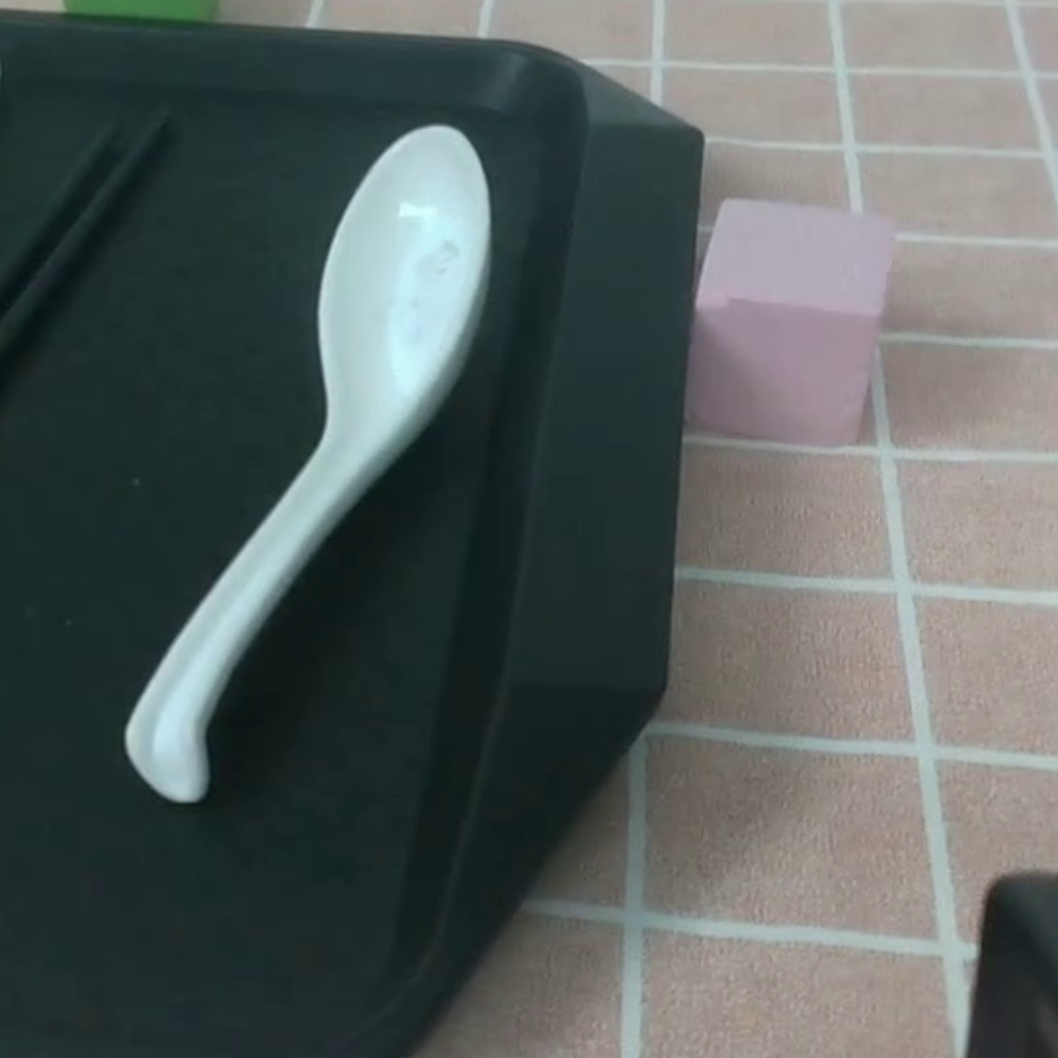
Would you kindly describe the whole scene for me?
A black tray with angled corners rests on a pinkish surface with a pale grid pattern, and it holds a white spoon and a pair of dark, thin sticks that look like chopsticks. A pink block sits just to the right of the tray. Part of something green shows at the top left, and a dark object pokes in at the bottom right.

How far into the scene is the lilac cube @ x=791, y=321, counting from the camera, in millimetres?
360 mm

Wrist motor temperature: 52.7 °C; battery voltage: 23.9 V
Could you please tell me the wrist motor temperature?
52.7 °C

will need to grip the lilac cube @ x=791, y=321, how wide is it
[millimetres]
37 mm

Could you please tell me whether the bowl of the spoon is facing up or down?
The bowl of the spoon is facing up.

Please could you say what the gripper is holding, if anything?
Nothing that can be seen.

